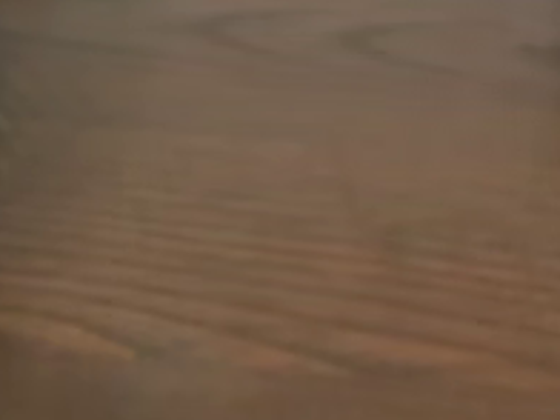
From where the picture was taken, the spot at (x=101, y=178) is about 405 millimetres away.
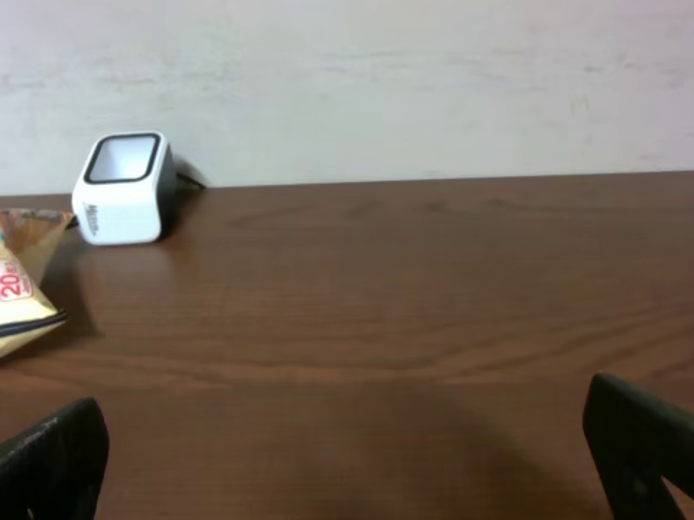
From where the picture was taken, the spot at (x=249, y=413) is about 296 millimetres away.
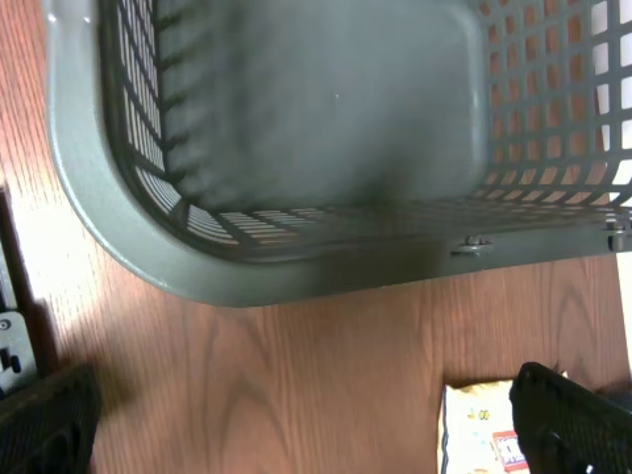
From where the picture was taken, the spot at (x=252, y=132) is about 409 millimetres away.
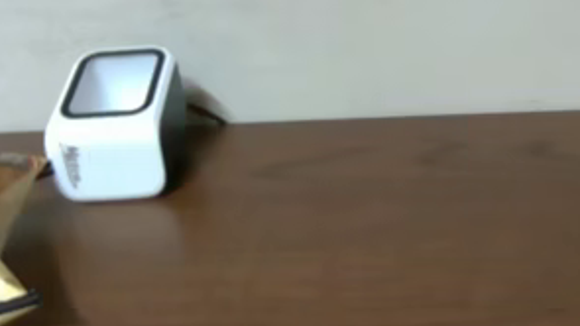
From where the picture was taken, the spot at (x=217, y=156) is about 577 millimetres away.
